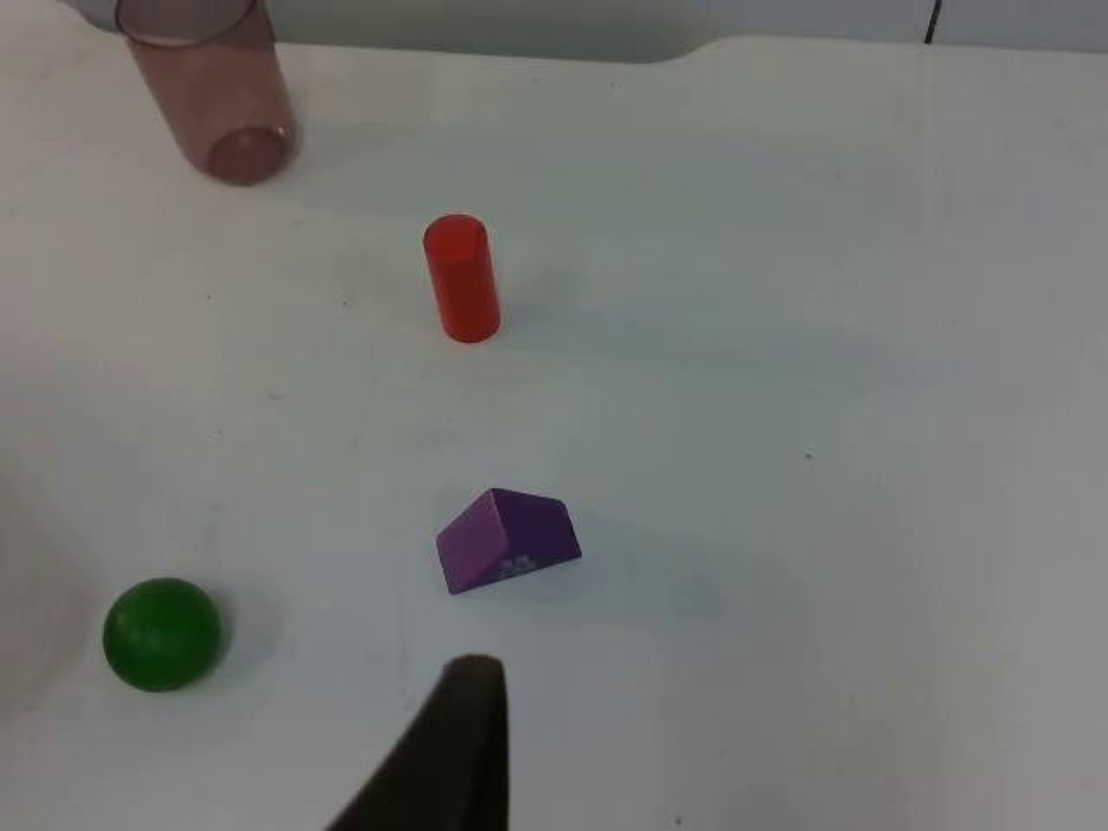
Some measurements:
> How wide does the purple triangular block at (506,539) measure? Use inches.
1.5 inches
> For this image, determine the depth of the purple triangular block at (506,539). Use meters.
0.421 meters
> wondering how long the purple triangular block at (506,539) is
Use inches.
2.3 inches
